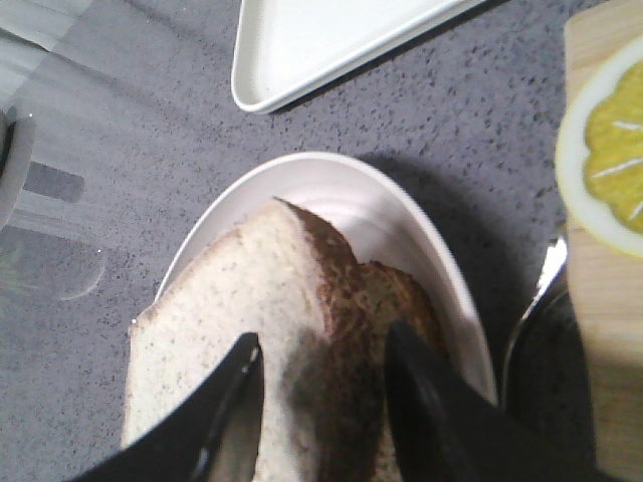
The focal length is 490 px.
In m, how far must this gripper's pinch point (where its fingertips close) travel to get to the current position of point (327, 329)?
0.010

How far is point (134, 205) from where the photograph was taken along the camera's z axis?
0.344 metres

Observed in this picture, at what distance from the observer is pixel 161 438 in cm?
7.2

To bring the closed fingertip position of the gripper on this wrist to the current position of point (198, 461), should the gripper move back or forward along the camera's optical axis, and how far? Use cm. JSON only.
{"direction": "back", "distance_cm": 5.1}

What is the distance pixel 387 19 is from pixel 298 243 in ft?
0.423

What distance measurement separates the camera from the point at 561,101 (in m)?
0.147

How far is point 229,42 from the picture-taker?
0.314 m

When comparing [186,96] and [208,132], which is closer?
[208,132]

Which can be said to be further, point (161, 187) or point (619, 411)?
point (161, 187)

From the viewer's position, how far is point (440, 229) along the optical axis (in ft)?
0.534

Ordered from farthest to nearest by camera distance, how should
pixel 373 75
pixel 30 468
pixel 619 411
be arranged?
pixel 30 468
pixel 373 75
pixel 619 411

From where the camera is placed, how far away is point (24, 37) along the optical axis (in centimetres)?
75.7

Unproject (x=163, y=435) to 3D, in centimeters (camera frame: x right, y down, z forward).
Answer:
(-2.3, 3.0, 7.3)

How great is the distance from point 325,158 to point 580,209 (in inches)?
3.47

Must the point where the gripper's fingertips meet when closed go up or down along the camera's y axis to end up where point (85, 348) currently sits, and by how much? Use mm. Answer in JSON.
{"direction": "down", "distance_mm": 47}

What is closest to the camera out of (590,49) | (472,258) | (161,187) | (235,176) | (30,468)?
(590,49)

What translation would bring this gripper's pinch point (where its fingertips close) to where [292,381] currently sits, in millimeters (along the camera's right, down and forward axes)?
(-9, 4, 0)

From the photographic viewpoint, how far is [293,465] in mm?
111

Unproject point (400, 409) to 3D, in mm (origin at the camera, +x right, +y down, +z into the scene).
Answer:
(16, 35, 96)

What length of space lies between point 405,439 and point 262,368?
3.1 centimetres

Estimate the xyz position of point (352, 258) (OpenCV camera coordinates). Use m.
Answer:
(0.008, 0.007, 0.124)

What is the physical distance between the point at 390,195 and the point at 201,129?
190 millimetres

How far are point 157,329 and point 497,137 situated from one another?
0.134m

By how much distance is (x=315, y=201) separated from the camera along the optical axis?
0.648ft

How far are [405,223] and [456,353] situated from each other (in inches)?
1.64

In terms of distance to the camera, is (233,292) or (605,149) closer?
(605,149)

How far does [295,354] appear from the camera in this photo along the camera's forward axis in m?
0.118
